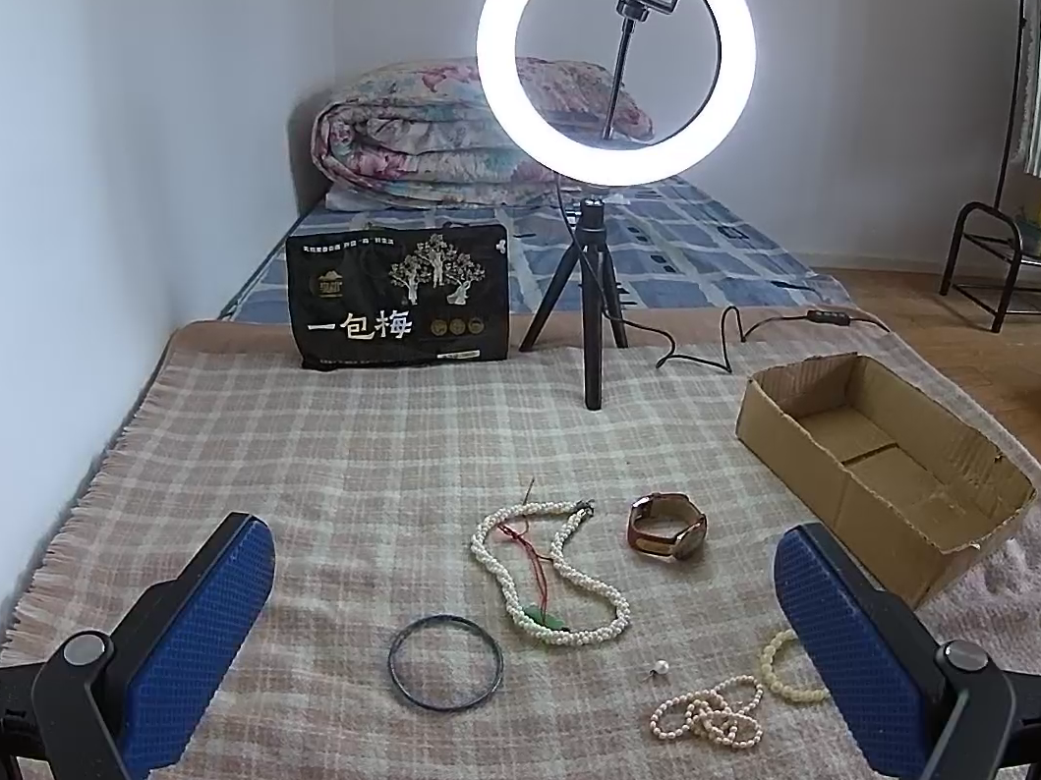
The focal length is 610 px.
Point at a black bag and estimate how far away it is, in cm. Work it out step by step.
Location: (398, 296)
Edges: (288, 301), (508, 290)
Size in pixels = √((508 - 288)² + (301 - 290)²) = 220 px
Real size ≈ 23.6 cm
Depth = focal length × real size / size in pixels = 610 × 23.6 / 220 = 65.4 cm
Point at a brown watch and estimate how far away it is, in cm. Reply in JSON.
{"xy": [667, 525], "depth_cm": 44.3}
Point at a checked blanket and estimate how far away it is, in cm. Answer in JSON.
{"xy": [340, 476], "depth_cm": 48.3}
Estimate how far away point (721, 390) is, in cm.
62.2
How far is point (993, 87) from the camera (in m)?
1.67
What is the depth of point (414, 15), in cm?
151.6
